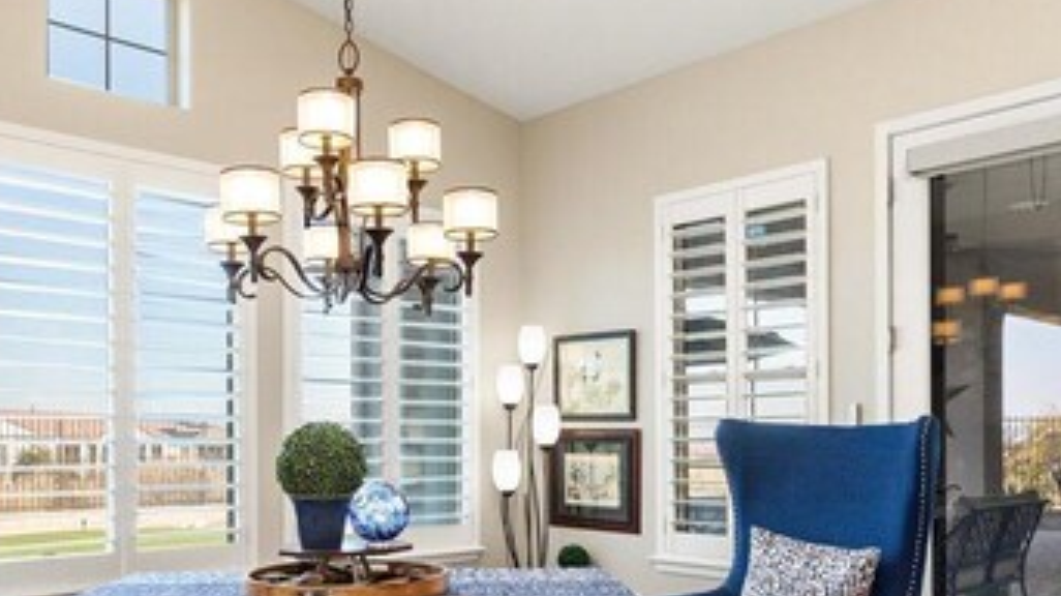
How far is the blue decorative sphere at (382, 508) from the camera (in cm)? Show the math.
Edges: (378, 479), (378, 545)
True size ≈ 19.1 cm
Size in pixels = 545 - 479 = 66 px
Focal length ≈ 980 px
Distance from the camera = focal length × true size / size in pixels = 980 × 19.1 / 66 = 283.6 cm
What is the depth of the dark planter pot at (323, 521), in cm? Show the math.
Edges: (292, 512), (349, 512)
True size ≈ 15.6 cm
Size in pixels = 349 - 292 = 57 px
Distance from the camera = focal length × true size / size in pixels = 980 × 15.6 / 57 = 268.2 cm
